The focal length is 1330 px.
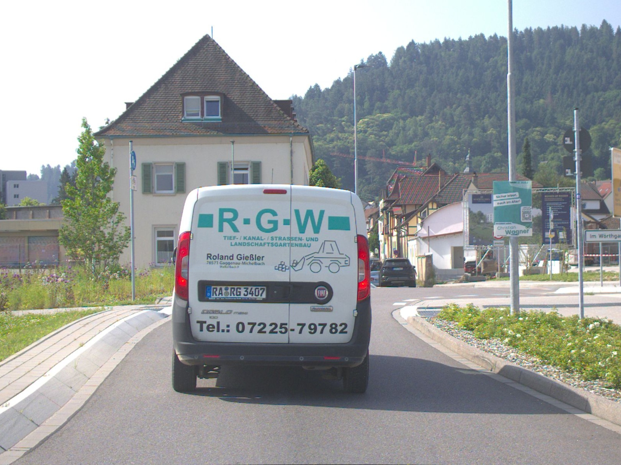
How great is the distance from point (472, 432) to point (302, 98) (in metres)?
69.2

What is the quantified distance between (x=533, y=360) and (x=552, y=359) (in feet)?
0.80

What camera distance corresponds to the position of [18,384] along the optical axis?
10821mm

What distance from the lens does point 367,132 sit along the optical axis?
49.0 metres

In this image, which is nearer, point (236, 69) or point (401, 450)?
point (401, 450)

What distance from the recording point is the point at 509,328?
16.9 metres

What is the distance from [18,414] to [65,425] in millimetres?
351

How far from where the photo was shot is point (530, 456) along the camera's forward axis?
8712 millimetres

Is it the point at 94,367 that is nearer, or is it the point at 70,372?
the point at 70,372

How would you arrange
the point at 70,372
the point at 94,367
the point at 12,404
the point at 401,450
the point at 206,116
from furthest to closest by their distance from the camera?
the point at 206,116 > the point at 94,367 > the point at 70,372 > the point at 12,404 > the point at 401,450

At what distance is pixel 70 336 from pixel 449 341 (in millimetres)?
4961

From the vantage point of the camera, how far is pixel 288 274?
11.1 m

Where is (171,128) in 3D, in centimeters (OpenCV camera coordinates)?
(-771, -577, 7392)

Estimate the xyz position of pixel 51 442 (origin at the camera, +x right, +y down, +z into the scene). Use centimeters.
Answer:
(-174, 140, 892)

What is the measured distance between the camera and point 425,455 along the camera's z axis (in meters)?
8.61

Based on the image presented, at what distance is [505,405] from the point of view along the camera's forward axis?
36.9 feet

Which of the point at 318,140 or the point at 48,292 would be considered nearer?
the point at 48,292

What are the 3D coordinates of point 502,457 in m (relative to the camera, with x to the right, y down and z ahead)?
(1.26, 1.47, 8.70)

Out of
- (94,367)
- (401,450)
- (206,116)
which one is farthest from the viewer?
(206,116)

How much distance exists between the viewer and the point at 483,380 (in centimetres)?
1301

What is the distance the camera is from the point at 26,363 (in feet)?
41.1

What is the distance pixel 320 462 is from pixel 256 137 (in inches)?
2596

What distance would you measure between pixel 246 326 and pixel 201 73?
66364 mm
